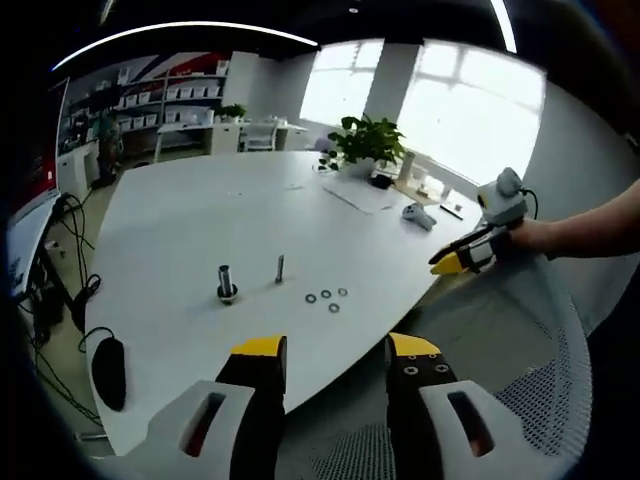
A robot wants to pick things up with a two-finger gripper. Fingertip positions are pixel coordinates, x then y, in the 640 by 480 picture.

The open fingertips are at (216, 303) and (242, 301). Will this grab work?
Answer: No

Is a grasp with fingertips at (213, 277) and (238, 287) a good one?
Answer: Yes

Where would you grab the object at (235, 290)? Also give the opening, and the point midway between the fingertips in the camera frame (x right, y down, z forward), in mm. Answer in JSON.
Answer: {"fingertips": [[213, 285], [238, 281]], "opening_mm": 41, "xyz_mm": [-167, 66, 298]}

